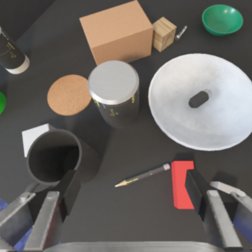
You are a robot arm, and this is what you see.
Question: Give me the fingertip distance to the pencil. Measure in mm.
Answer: 170

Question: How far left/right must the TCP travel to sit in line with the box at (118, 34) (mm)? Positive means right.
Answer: -25

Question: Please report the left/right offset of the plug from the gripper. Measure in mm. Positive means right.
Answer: 128

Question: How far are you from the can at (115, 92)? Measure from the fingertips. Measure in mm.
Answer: 134

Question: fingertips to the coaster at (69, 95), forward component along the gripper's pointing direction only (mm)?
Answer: 248

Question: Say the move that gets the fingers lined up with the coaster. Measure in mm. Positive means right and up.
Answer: [-133, 16]

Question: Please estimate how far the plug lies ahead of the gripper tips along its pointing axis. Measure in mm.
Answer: 204

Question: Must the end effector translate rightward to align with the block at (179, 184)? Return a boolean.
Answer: true

